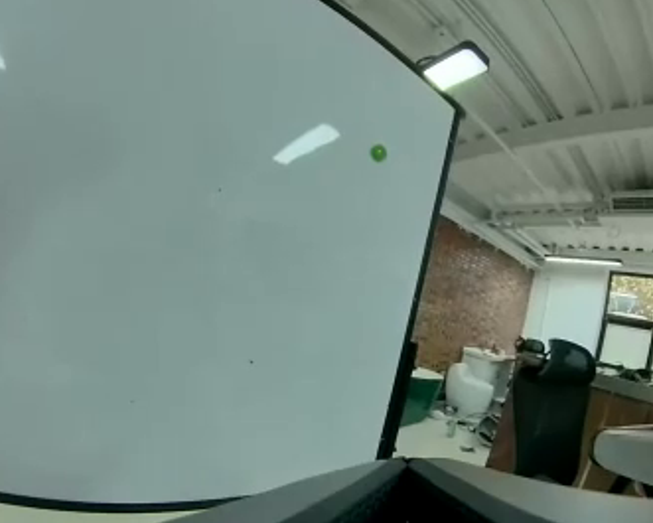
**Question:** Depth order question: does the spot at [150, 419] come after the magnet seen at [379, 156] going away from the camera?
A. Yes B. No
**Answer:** B

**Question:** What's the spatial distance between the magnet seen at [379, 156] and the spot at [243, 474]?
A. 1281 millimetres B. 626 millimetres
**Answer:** B

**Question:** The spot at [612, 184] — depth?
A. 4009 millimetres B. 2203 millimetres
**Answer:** B

